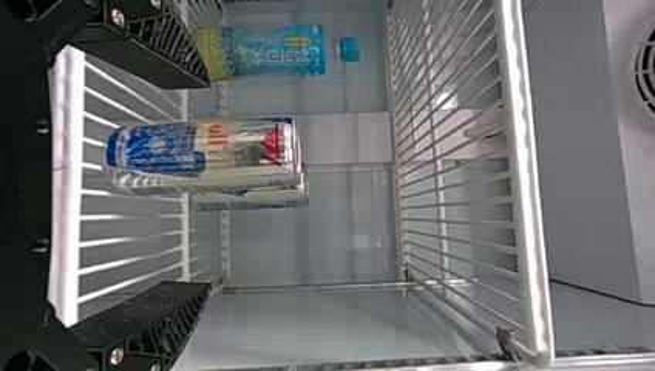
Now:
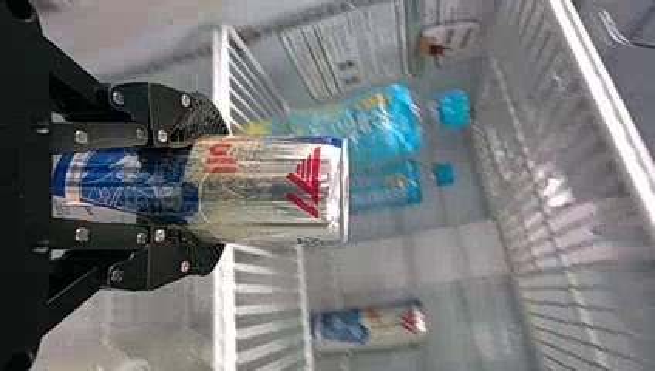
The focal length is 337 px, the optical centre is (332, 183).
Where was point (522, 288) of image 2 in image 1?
[400, 175]
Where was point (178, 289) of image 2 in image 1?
hidden
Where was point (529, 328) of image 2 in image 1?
[397, 210]
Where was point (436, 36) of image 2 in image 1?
out of view
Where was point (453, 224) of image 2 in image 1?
[351, 113]
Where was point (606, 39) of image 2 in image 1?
out of view
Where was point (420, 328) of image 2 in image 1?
[301, 186]
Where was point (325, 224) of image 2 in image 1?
moved
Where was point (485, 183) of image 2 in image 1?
[388, 77]
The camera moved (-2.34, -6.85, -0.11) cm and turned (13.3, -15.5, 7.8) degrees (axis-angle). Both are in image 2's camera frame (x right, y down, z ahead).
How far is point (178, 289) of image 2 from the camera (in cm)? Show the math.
In image 1: hidden, so can't triangulate
Estimated depth ≈ 61.1 cm
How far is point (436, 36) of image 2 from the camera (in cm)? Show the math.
In image 1: out of view, so can't triangulate
Estimated depth ≈ 39.9 cm
